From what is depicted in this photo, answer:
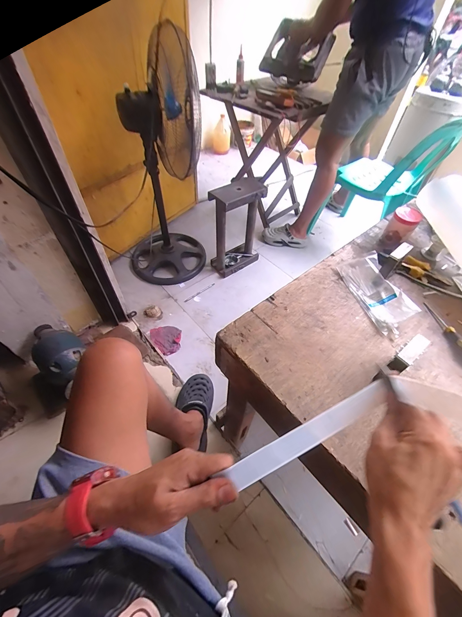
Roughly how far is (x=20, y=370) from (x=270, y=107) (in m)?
1.484

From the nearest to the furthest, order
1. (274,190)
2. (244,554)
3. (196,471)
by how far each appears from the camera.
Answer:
(196,471), (244,554), (274,190)

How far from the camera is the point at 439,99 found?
1949 mm

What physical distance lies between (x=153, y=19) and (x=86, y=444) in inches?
40.82

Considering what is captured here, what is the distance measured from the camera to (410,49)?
1.063m

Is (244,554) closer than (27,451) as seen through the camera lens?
Yes

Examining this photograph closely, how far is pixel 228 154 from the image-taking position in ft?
7.765

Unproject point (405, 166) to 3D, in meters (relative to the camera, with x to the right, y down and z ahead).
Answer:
(0.764, -0.622, 1.173)

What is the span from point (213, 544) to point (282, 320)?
2.013 ft

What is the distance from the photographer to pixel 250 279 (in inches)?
58.82

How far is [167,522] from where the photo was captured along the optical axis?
0.250 meters

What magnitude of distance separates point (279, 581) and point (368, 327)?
647mm

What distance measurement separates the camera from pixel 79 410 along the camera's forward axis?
417 mm

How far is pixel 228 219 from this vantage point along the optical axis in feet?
5.309

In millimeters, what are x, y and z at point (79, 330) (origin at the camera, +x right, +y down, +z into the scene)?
(-600, 86, 1062)

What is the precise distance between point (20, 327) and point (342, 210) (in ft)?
6.435

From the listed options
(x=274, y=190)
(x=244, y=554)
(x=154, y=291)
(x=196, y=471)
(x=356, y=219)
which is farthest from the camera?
(x=274, y=190)

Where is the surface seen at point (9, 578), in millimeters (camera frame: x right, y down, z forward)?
(-232, 282, 281)

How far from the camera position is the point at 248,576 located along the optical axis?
2.122 ft

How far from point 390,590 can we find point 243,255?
4.912 ft

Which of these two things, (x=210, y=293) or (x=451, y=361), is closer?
(x=451, y=361)

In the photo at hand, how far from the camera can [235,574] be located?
649 millimetres

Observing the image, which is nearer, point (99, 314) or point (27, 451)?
point (27, 451)
